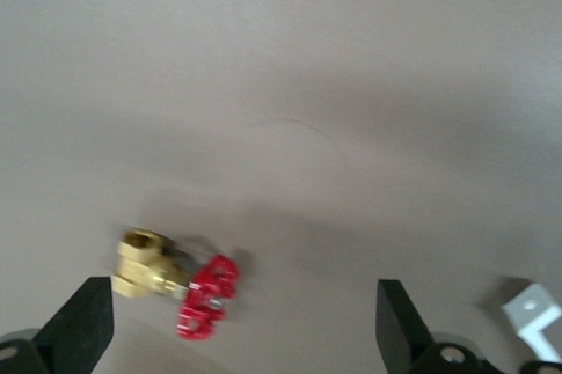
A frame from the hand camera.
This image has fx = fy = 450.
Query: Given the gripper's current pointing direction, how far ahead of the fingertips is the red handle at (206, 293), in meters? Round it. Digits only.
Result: 0.08
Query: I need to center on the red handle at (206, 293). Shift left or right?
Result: left
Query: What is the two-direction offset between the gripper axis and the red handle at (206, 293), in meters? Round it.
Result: left 0.03, down 0.03
